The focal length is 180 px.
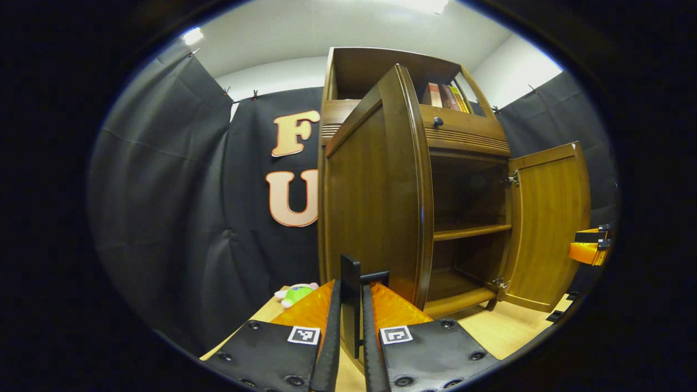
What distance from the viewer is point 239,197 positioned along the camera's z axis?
0.82m

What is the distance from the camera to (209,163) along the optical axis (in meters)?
0.70

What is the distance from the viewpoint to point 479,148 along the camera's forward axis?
36.8cm

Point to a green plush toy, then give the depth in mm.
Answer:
[294,294], 526 mm

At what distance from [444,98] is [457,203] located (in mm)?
528

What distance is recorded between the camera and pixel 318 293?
0.11m

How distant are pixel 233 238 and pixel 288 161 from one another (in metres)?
0.55

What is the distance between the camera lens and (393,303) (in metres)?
0.09

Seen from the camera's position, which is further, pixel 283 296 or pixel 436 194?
pixel 436 194

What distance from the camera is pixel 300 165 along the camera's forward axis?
864 mm

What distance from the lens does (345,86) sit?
0.73 m

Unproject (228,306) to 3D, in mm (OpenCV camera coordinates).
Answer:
(-628, 652, 586)

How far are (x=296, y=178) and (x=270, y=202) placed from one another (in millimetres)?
200

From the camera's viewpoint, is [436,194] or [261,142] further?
[261,142]

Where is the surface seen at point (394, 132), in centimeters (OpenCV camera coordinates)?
(4.1, -6.4, 14.5)

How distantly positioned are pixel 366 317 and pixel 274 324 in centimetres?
4.9

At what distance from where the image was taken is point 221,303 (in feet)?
1.83
